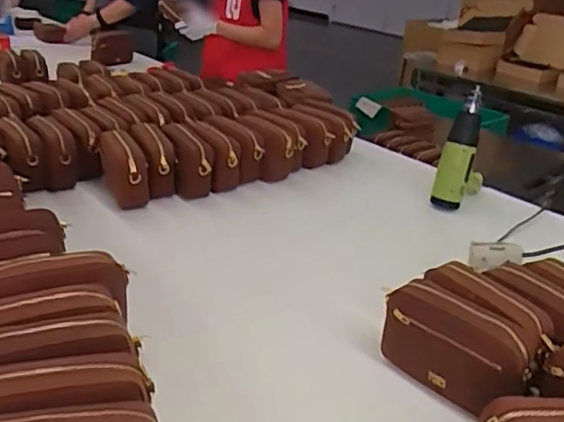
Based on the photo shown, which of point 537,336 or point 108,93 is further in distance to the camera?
point 108,93

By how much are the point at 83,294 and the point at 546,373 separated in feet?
1.899

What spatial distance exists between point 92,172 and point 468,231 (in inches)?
31.92

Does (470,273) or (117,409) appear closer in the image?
(117,409)

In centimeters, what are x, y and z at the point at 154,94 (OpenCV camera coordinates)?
(-31.2, -28.5, 146.4)

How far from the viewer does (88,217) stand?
120.7cm

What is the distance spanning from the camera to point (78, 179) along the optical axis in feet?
4.200

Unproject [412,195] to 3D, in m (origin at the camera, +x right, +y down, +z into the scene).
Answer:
(0.295, -0.034, 1.342)

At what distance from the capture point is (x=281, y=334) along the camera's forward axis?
973mm

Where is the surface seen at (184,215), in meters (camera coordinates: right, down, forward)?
(-0.205, 0.009, 1.250)

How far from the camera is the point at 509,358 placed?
2.310 feet

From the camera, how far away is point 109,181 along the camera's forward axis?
1282 millimetres

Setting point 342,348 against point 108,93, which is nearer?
point 342,348

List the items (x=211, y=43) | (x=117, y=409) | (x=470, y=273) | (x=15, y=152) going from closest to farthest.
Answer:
(x=117, y=409) → (x=470, y=273) → (x=15, y=152) → (x=211, y=43)

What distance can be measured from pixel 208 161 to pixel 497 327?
678 millimetres

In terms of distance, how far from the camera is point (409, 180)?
4.558ft

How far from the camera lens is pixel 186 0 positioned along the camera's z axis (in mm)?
2046

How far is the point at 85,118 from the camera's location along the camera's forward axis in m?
1.311

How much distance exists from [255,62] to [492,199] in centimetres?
107.8

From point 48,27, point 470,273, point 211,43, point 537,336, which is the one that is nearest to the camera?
point 537,336

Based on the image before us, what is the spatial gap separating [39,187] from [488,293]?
0.910m

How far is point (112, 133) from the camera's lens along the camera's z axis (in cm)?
124.7

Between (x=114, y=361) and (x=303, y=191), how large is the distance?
2.640 feet
